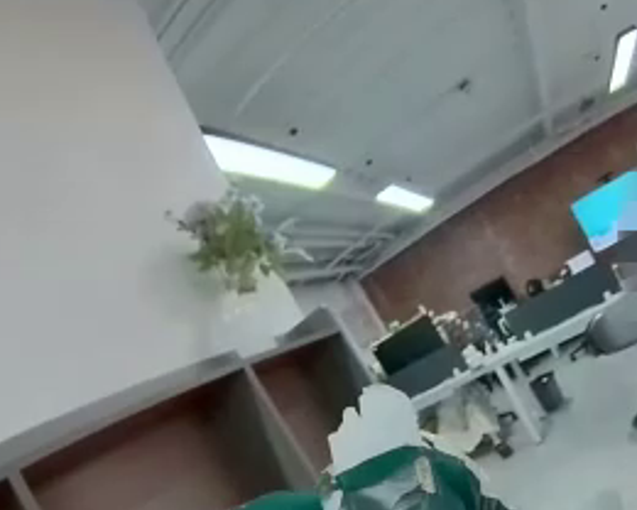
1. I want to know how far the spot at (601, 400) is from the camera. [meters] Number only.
2.195
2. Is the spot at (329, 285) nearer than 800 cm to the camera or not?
yes
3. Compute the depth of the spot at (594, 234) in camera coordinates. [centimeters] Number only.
416.1
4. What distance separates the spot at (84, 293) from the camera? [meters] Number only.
0.574
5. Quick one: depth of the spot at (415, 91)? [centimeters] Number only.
316.8
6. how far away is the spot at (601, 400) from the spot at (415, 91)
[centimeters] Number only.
298.1
